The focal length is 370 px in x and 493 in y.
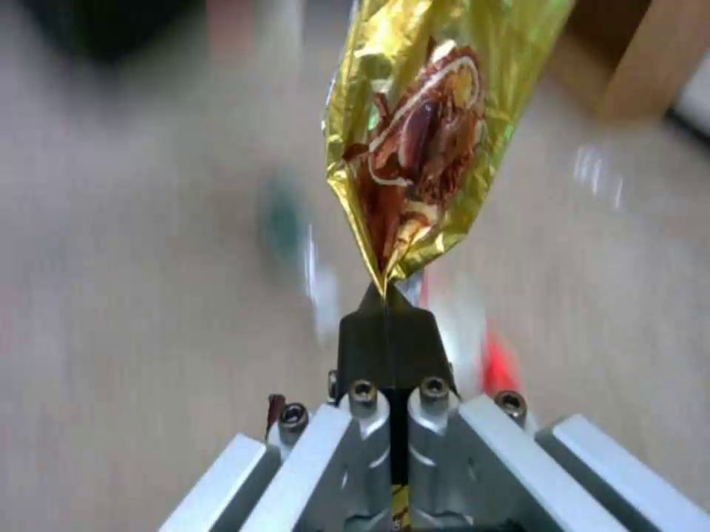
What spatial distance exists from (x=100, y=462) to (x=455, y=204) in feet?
1.166

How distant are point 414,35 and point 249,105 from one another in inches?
24.90

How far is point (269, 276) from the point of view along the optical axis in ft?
1.544

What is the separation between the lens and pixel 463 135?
0.406ft

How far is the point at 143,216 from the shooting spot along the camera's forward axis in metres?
0.485

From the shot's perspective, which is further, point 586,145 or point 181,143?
point 586,145

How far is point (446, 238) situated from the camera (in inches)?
5.08

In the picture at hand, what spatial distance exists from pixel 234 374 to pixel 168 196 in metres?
0.245

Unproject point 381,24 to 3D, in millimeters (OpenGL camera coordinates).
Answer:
(8, 58, -119)

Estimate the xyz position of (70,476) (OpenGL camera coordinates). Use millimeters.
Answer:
(-245, -138, -309)

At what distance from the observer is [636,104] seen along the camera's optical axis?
944mm

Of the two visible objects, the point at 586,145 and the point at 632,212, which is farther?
the point at 586,145

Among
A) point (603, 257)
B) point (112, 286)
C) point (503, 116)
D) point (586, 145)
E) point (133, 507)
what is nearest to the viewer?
point (503, 116)

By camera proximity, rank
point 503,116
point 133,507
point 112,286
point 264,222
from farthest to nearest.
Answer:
point 264,222, point 112,286, point 133,507, point 503,116

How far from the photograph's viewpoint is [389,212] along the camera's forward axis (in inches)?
5.06

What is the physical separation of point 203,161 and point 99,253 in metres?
0.187

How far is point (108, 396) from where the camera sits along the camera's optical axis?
0.351 metres

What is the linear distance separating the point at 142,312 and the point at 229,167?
0.231m

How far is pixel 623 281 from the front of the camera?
1.986 feet

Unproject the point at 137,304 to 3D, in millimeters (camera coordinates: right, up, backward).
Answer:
(-249, -37, -411)

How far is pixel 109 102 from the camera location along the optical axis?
0.609 metres

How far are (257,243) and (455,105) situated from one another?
41.2 cm

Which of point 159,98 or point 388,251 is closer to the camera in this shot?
point 388,251
